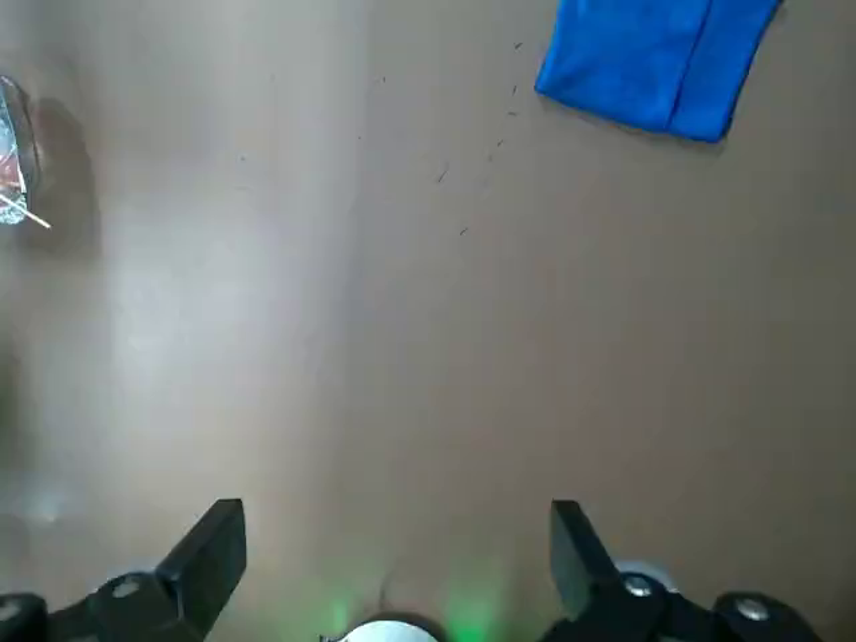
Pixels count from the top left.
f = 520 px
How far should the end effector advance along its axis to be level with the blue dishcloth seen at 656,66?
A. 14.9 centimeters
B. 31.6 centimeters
B.
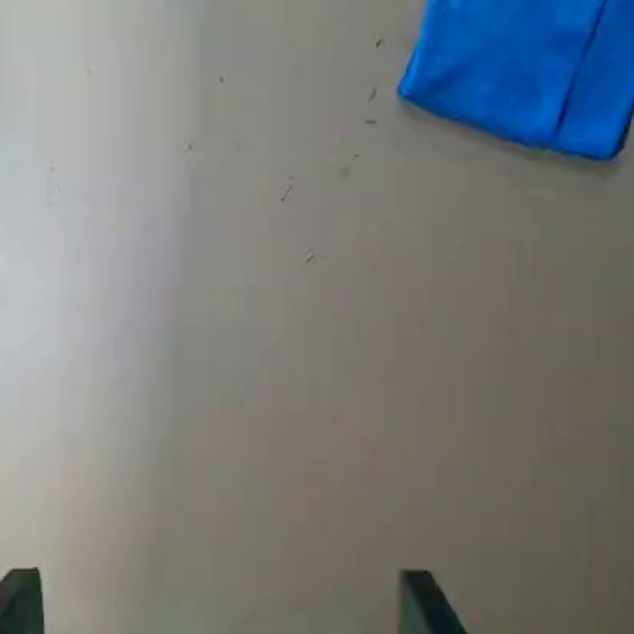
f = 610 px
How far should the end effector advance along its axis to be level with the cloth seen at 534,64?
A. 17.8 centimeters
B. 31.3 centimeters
B.
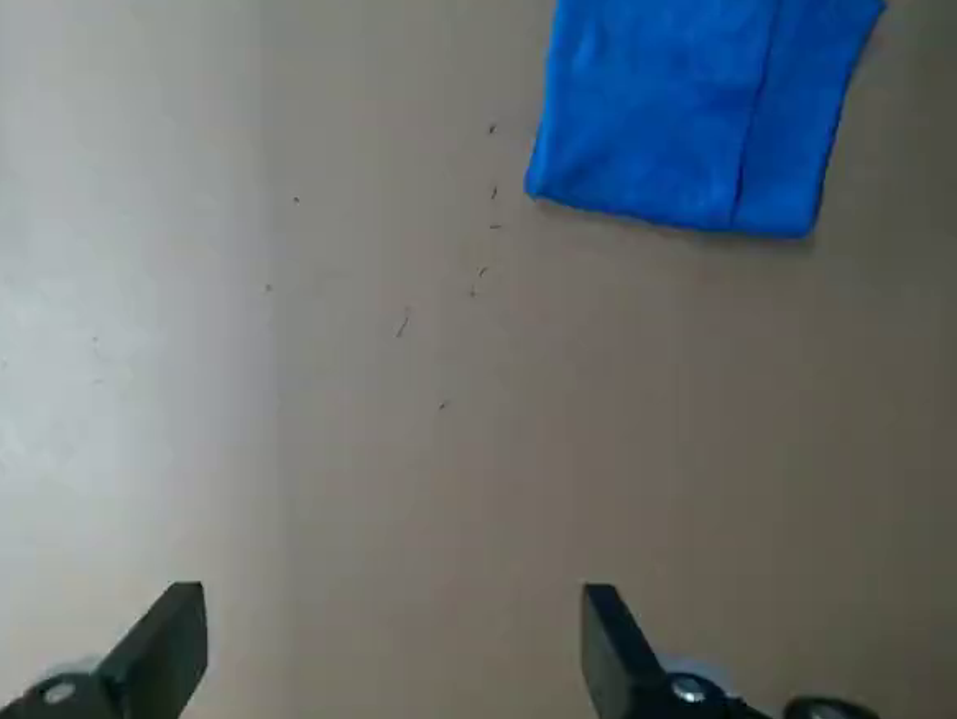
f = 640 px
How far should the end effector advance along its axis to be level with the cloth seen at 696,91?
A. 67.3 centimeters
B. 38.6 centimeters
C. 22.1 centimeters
C.
